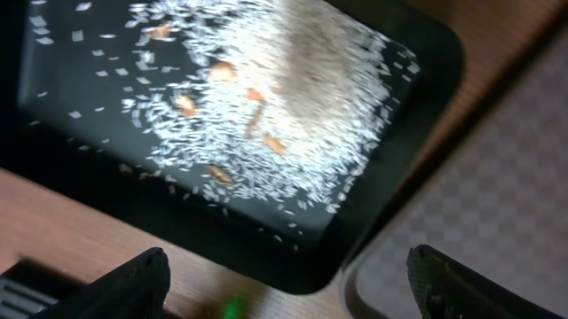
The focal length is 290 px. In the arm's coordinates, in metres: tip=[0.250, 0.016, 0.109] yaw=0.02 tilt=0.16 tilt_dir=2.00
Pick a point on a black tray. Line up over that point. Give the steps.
Black tray: at (42, 155)
Spot straight below the gripper: (295, 158)
Offset right in the image ≈ -0.181 m
Offset up in the image ≈ 0.001 m
Image right, in the arm's axes = (cos(yaw), sin(yaw)) = (cos(0.02), sin(0.02)) = (1.000, 0.020)
Image up, in the arm's axes = (-sin(yaw), cos(yaw)) = (-0.020, 1.000)
Move = offset right × image right + offset up × image up = -0.181 × (1.000, 0.020) + 0.001 × (-0.020, 1.000) = (-0.181, -0.003) m
Goal = tip + move = (0.250, 0.016) + (-0.181, -0.003) = (0.069, 0.013) m
Distance to move = √((-0.181)² + (-0.003)²) = 0.181 m
Lined up already (within 0.02 m)? 0.181 ≥ 0.02, so no
